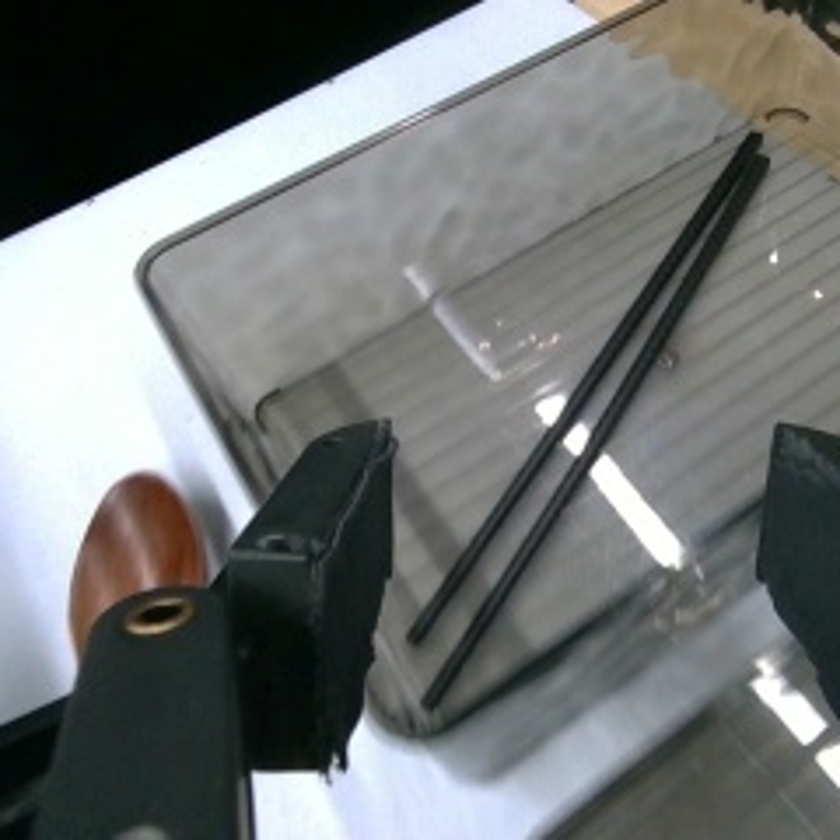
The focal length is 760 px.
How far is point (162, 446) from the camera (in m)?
0.269
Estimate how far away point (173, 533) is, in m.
0.227
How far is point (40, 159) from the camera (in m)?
0.373
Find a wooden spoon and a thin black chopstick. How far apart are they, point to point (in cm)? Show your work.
Wooden spoon: pixel (141, 554), depth ≈ 22.3 cm
Thin black chopstick: pixel (747, 183), depth ≈ 29.5 cm
Gap across the image ≈ 24.1 cm
Depth gap = 29.5 − 22.3 = 7.2 cm
Straight-line distance = √(gap across the image² + depth gap²) = √(24.1² + 7.2²) = 25.2 cm
